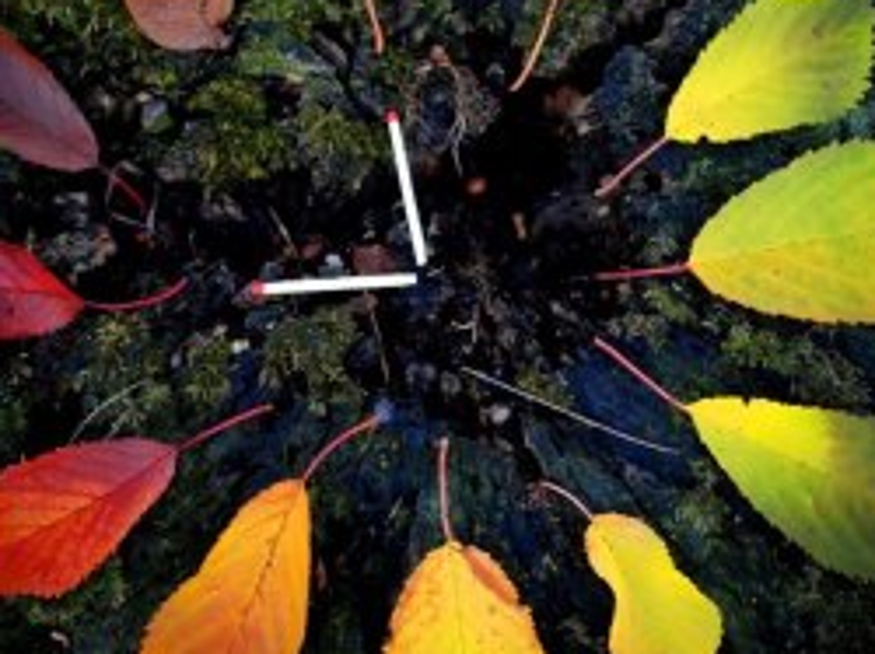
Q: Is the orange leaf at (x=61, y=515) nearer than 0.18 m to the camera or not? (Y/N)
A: N
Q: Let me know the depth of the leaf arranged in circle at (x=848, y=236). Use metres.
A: 0.303
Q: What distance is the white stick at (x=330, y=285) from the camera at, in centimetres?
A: 32.9
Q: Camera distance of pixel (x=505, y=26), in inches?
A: 14.1
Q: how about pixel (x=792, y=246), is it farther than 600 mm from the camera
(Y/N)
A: N
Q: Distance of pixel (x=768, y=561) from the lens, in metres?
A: 0.303
